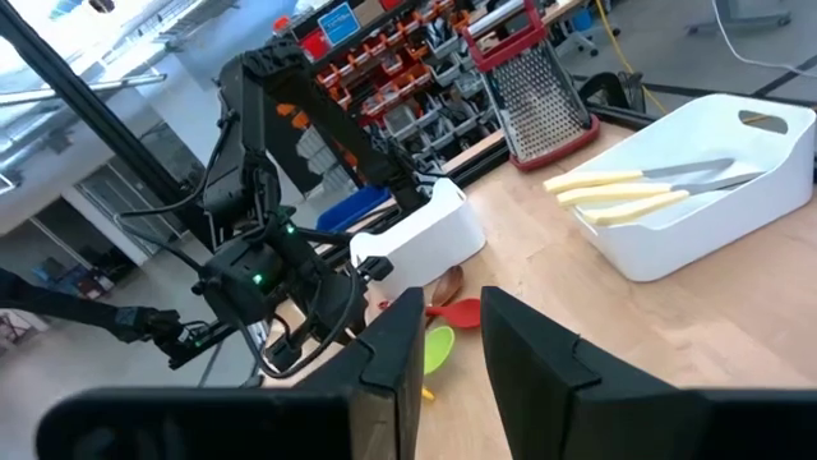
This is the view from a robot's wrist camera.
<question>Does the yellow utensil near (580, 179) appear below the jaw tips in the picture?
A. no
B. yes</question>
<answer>A</answer>
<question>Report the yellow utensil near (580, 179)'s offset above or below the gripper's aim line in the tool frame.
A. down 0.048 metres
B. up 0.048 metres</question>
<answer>A</answer>
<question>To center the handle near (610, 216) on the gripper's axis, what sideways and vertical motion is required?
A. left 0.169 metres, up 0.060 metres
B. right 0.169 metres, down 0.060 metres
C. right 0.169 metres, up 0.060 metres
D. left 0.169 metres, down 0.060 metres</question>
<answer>B</answer>
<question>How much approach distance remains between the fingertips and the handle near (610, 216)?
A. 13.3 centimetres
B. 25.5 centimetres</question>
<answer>B</answer>
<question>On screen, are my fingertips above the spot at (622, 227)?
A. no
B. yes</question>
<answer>A</answer>
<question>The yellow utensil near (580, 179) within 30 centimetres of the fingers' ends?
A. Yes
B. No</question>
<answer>B</answer>
